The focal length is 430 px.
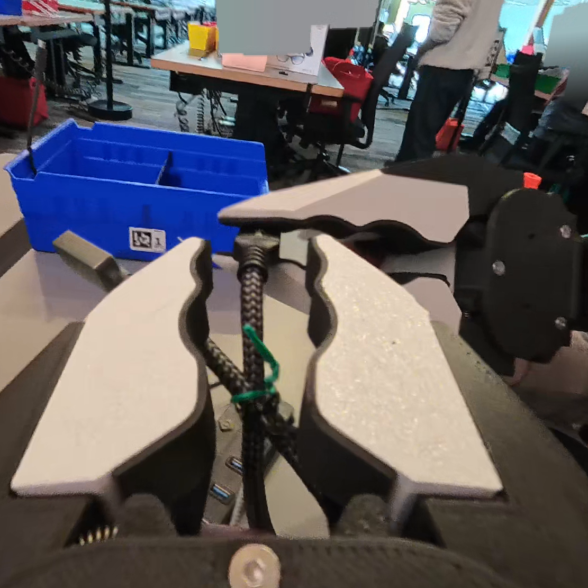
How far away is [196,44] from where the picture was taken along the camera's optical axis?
198.9 cm

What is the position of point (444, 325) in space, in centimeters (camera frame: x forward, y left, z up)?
(9.4, -3.1, -0.6)

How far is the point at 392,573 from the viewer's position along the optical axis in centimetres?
5.1

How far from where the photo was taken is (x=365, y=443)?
0.07 meters

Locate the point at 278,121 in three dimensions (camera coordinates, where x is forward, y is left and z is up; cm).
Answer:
(285.8, 12.5, 119.6)

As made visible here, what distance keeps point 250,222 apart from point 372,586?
117 mm

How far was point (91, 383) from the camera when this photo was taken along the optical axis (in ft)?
0.25

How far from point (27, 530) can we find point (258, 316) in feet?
0.27

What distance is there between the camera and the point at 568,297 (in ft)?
0.65

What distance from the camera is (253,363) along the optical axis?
0.412 ft

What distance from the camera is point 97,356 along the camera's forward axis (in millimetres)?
81

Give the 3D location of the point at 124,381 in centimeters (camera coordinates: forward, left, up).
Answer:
(7.6, 3.1, -1.5)

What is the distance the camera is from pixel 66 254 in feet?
0.46

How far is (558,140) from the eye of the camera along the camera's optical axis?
2.26 m
